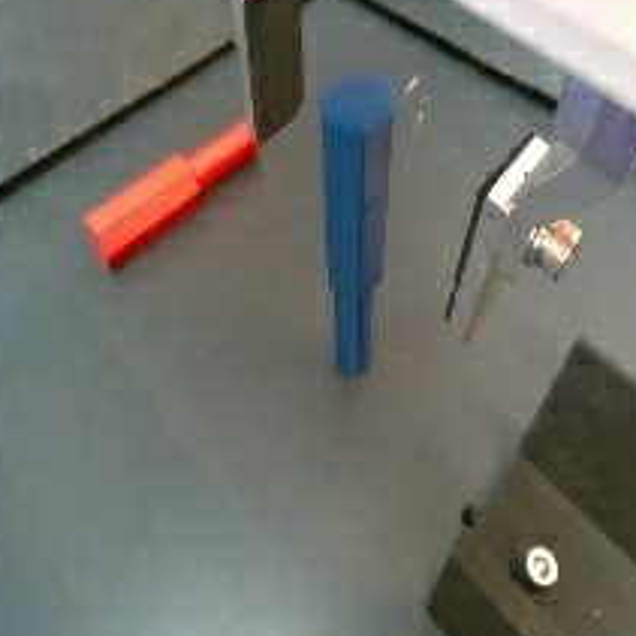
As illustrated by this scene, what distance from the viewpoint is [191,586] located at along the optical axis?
0.562ft

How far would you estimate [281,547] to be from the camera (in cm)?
17.6

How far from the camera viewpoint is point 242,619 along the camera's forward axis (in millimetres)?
165

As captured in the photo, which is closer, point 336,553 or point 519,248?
point 519,248

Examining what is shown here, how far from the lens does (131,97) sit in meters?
0.303

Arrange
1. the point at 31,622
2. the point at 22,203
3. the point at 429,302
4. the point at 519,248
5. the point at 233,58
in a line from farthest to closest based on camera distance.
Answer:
the point at 233,58
the point at 22,203
the point at 429,302
the point at 31,622
the point at 519,248

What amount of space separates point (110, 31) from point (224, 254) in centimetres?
14.7

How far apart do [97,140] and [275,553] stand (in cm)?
22.8

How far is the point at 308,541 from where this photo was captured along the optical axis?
0.177 meters

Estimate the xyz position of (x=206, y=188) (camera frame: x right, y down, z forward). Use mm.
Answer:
(-62, -55, 265)

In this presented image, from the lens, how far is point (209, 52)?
330 mm

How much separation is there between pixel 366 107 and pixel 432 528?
117 mm

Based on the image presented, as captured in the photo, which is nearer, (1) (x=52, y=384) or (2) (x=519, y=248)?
(2) (x=519, y=248)

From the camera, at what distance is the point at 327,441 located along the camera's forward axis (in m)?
0.195

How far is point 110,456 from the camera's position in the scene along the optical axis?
196mm

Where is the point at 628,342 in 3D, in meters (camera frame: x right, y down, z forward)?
(0.142, 0.008, 0.211)

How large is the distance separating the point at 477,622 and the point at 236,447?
0.103 m

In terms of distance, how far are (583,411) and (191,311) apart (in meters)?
0.171

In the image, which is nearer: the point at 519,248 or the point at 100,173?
the point at 519,248

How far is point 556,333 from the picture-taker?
215 millimetres

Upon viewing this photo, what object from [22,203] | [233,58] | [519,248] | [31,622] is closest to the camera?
[519,248]

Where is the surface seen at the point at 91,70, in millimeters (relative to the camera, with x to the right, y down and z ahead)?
(-140, -115, 291)
